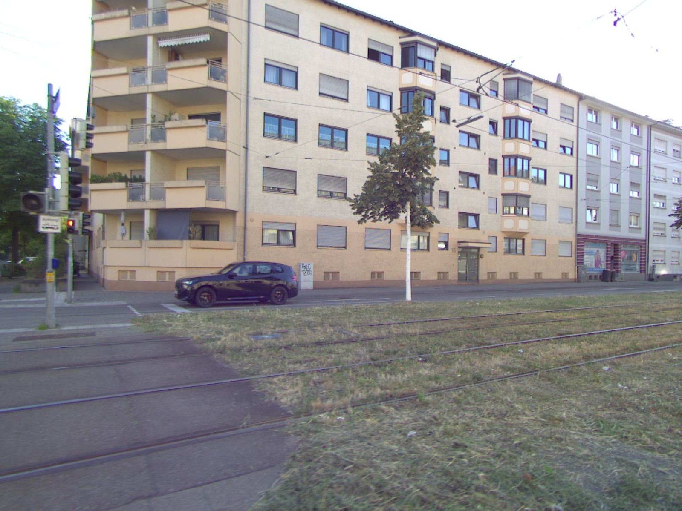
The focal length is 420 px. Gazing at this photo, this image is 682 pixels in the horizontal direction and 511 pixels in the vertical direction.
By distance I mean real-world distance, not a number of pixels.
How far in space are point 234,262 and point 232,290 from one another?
592 cm

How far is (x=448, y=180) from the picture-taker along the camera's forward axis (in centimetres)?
2901

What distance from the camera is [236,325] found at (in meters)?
8.69

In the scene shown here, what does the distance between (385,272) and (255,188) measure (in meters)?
9.49

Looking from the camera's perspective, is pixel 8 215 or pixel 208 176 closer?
pixel 208 176

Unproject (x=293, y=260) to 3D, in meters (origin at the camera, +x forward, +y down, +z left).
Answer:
(23.01, 0.29, 2.60)

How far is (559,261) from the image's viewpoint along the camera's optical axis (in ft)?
117

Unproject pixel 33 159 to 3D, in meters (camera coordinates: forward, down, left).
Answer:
(34.30, -7.61, 25.41)

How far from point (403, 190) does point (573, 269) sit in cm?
2911

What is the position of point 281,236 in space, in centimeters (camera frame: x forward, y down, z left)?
(2313, -102, 332)

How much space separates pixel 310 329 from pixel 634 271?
44.9m

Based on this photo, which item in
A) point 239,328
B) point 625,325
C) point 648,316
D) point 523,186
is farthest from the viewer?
point 523,186

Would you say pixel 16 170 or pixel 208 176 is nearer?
pixel 208 176

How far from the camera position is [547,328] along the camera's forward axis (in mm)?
8898

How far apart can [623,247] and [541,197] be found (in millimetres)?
16757

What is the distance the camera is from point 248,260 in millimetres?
21687

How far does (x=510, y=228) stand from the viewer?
1244 inches

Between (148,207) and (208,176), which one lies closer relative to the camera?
(148,207)

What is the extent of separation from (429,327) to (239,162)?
612 inches

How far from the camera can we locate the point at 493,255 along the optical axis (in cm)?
3146

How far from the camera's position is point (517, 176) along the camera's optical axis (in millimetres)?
31587

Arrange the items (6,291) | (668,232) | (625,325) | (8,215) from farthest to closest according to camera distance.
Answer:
1. (668,232)
2. (8,215)
3. (6,291)
4. (625,325)

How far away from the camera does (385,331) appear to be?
8.46m
